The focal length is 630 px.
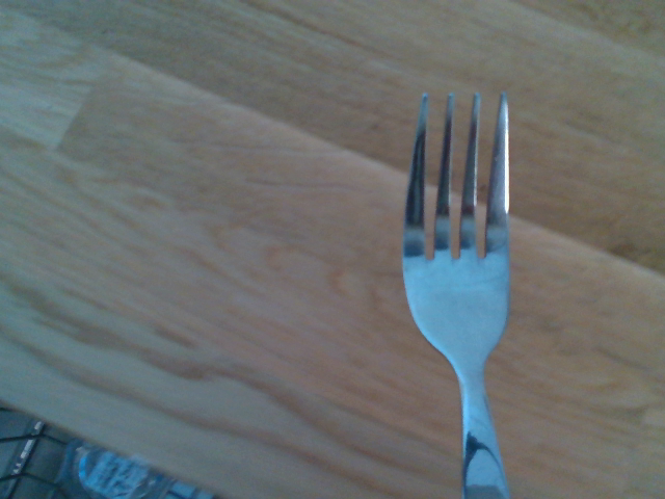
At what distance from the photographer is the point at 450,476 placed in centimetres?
22.9

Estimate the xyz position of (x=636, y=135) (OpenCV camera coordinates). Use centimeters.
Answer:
(12.9, -4.6, 27.1)

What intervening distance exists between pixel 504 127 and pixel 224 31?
128 mm

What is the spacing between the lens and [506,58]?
279mm

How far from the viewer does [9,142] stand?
26.0 centimetres

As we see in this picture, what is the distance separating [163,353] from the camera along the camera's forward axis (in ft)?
0.783

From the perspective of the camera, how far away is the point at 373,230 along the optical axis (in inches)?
10.02

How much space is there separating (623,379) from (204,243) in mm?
170

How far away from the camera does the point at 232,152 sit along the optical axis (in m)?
0.263

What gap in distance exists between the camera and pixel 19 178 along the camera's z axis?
25.6 centimetres

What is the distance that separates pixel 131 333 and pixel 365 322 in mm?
89

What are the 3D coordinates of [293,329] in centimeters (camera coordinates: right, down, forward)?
(-1.5, 3.3, 24.2)

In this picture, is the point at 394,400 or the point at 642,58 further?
the point at 642,58

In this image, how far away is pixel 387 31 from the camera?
281mm

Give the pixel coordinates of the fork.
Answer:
[457, 301]

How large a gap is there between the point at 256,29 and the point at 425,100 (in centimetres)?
8.1
